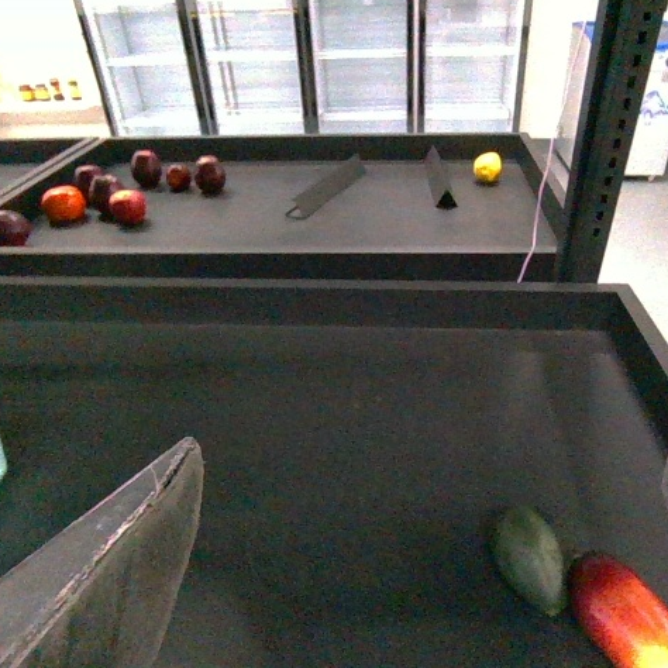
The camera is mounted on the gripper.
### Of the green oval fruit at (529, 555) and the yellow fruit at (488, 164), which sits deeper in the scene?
The yellow fruit

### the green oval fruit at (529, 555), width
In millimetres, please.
About 77 millimetres

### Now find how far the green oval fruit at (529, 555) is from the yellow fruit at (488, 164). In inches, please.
About 42.5 inches

